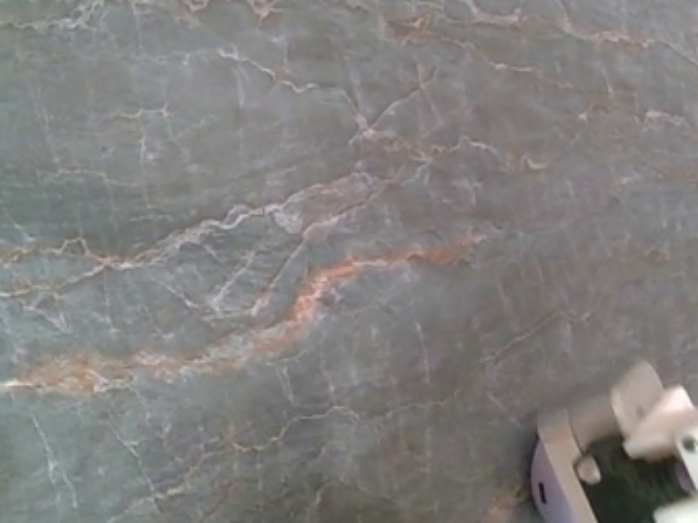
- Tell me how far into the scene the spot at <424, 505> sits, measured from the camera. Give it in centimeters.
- About 28.7 centimeters
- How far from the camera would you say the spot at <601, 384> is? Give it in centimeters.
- About 34.8 centimeters
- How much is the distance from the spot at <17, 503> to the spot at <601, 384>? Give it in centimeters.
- About 23.4 centimeters
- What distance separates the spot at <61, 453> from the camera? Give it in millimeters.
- About 223 millimeters
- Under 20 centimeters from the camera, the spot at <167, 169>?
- No
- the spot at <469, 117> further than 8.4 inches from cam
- Yes
